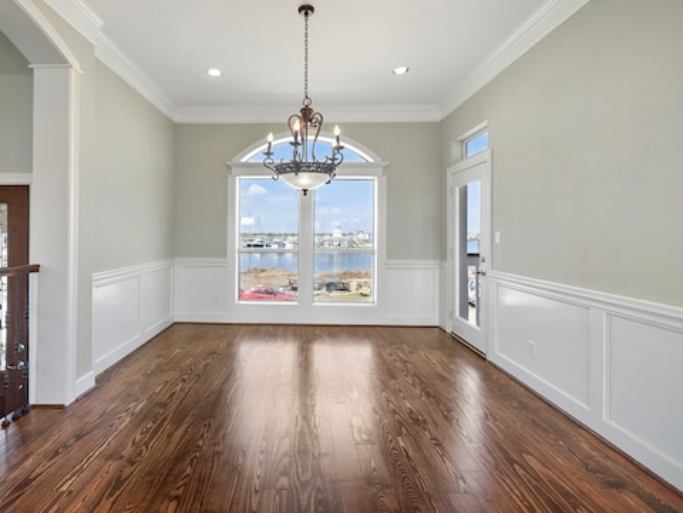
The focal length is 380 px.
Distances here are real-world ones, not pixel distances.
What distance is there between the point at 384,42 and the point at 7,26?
2.85 meters

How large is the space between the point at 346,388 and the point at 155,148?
11.7 feet

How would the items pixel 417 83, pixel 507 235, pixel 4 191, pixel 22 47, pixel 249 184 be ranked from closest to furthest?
pixel 22 47 < pixel 4 191 < pixel 507 235 < pixel 417 83 < pixel 249 184

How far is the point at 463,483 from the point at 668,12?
8.61 ft

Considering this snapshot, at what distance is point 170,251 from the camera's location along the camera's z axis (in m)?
5.04

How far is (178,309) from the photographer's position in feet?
17.1

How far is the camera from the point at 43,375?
2547 millimetres

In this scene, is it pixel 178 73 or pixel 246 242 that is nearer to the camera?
pixel 178 73

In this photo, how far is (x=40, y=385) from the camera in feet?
8.35

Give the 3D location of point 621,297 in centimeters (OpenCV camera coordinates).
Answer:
(162, 24, 245)

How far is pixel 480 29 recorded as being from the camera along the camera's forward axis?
3.40 metres

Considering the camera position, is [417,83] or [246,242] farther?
[246,242]

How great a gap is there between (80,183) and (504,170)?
3660mm

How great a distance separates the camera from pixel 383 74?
4.23 metres

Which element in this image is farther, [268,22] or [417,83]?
[417,83]

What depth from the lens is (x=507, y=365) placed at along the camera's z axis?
3.69 metres

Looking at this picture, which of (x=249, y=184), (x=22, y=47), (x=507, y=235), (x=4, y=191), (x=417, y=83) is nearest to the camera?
(x=22, y=47)

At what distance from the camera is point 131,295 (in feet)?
12.6

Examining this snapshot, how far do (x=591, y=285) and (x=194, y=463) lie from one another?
2.66m

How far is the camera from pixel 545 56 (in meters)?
3.21

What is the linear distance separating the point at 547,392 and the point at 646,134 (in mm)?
1878

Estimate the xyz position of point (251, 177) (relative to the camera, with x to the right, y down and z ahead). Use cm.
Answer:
(-129, -111, 528)

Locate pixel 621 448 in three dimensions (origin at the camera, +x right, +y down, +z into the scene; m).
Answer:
(1.58, 1.10, 2.40)
